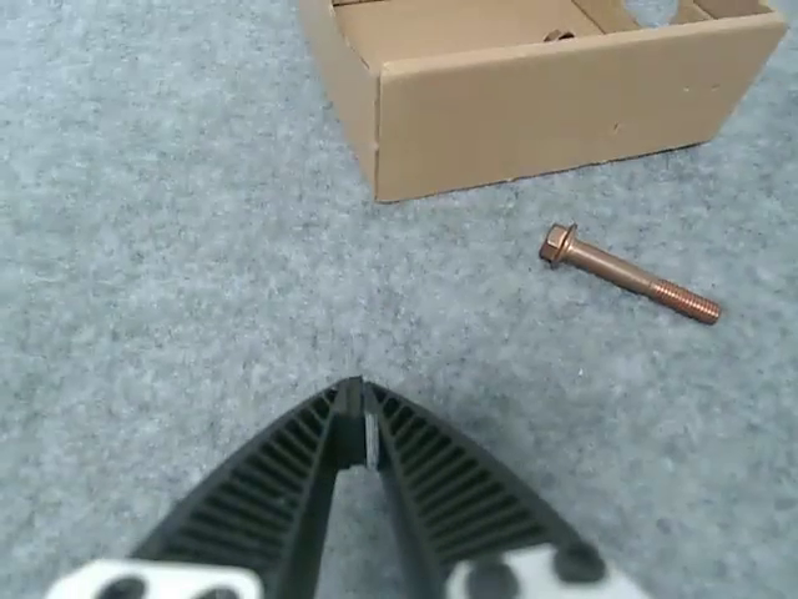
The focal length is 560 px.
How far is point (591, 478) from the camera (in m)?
0.189
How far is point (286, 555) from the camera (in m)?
0.082
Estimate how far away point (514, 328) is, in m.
0.223
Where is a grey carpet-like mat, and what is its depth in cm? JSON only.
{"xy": [151, 250], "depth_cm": 23.7}
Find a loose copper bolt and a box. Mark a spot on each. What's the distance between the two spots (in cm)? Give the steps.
Loose copper bolt: pixel (626, 273), depth: about 23.1 cm
Box: pixel (561, 105), depth: about 24.5 cm
Gap across the image: about 7.7 cm
Depth gap = 24.5 - 23.1 = 1.4 cm
Total distance = sqrt(gap across the image^2 + depth gap^2) = sqrt(7.7^2 + 1.4^2) = 7.8 cm
